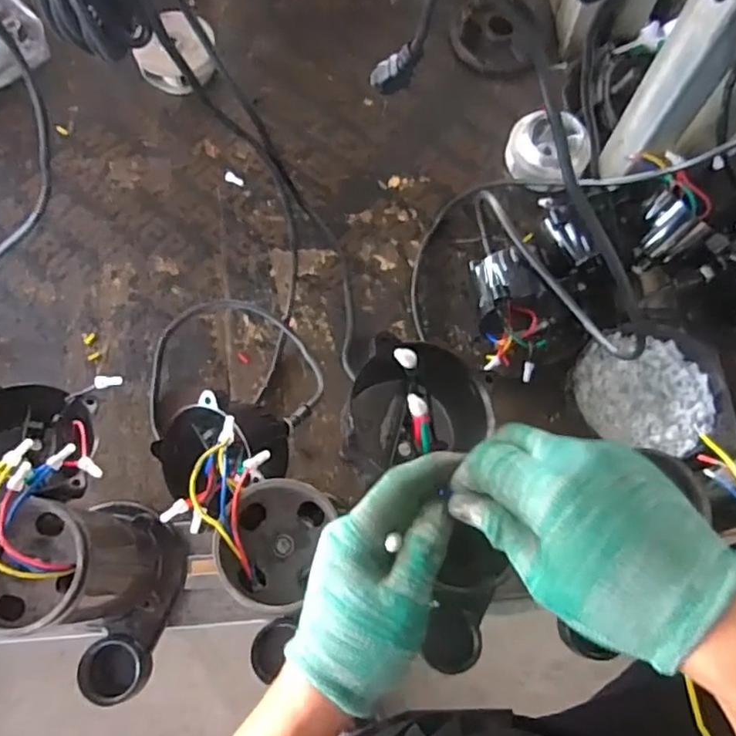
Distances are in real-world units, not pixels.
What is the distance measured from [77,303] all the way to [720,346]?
2.362ft

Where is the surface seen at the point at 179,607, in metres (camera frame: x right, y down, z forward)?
(-0.178, 0.227, 0.564)

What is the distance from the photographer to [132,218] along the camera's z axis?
724mm

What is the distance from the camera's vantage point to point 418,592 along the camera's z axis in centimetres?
31.6

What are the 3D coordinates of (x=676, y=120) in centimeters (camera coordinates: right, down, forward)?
(28.4, -22.6, 56.7)

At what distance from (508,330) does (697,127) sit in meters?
0.261

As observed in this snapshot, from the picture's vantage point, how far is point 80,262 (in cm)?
69.7

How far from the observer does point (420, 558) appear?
12.58 inches

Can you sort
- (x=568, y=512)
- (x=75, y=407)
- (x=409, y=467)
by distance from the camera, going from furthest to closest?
1. (x=75, y=407)
2. (x=409, y=467)
3. (x=568, y=512)

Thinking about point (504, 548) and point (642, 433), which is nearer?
point (504, 548)

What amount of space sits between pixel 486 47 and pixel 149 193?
1.512 feet

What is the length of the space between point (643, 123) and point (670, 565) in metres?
0.480

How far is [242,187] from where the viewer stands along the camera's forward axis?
73.0cm

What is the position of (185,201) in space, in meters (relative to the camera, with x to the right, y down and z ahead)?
(-0.215, -0.195, 0.729)

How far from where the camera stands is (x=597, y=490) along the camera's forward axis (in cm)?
27.0

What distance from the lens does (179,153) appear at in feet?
2.437

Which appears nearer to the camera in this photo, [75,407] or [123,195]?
[75,407]

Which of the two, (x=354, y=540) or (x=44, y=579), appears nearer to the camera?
(x=354, y=540)

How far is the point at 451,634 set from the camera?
1.746 ft

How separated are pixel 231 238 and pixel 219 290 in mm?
64

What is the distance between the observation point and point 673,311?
68.4 cm

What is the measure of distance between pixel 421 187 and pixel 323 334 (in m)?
0.219

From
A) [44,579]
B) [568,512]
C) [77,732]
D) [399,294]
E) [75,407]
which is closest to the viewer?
[568,512]
